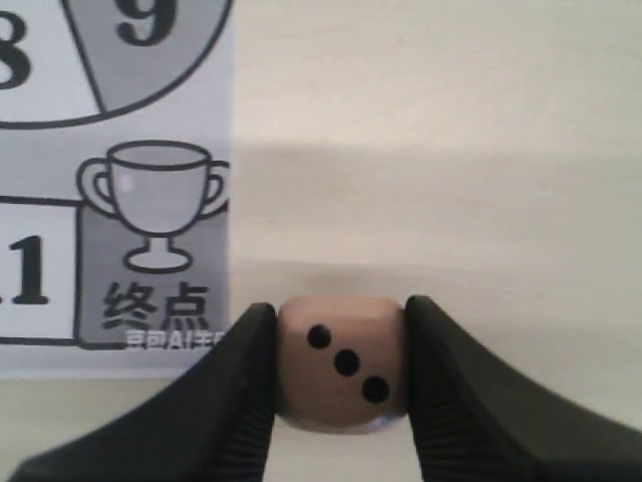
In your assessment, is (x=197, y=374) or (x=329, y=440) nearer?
(x=197, y=374)

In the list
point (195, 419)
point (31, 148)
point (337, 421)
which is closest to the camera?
point (195, 419)

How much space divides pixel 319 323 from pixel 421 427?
0.100ft

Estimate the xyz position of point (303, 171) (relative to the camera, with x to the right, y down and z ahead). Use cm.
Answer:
(-0.6, -1.7, 16.5)

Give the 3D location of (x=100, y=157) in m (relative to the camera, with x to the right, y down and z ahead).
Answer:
(-0.071, -0.021, 0.161)

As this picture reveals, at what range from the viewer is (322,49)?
0.528ft

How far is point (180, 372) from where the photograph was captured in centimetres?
16.9

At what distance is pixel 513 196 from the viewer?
169 mm

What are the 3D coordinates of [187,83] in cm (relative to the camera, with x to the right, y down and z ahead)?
(-4.3, -4.4, 16.0)

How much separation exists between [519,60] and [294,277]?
0.10 metres

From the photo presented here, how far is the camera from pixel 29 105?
158 millimetres

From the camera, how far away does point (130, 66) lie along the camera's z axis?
158 mm

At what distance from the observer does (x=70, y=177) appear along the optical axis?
6.34 inches

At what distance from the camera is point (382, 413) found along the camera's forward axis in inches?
4.32

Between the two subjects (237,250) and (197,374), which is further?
(237,250)

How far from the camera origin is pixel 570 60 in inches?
6.51

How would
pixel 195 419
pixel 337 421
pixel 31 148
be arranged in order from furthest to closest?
1. pixel 31 148
2. pixel 337 421
3. pixel 195 419

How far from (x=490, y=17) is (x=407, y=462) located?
0.15 metres

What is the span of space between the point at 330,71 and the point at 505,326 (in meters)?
0.11

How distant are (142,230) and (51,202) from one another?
0.03m

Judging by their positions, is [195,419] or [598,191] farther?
[598,191]

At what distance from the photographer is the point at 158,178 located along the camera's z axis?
16.3cm

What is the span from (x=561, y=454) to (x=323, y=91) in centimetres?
13.0
